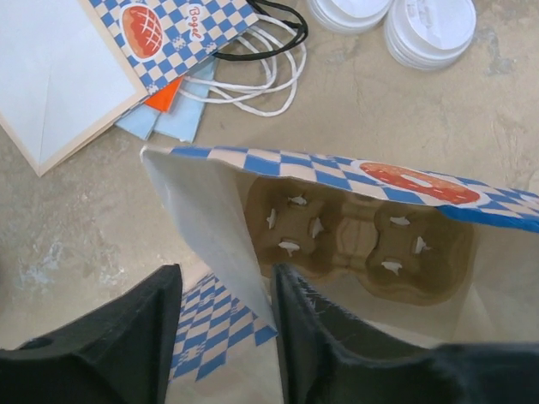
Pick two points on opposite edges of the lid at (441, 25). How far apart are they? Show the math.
True size ≈ 6.8 cm
Opposite edges: (410, 25), (475, 25)
Apparent size = 475 - 410 = 65 px
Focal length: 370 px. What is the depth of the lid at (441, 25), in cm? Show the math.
Distance from the camera = focal length × true size / apparent size = 370 × 6.8 / 65 = 38.7 cm
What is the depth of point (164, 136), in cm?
38.8
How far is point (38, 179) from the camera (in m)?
0.389
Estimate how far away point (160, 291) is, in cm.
11.2
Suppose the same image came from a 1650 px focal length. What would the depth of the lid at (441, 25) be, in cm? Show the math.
Distance from the camera = focal length × true size / apparent size = 1650 × 6.8 / 65 = 172.6 cm
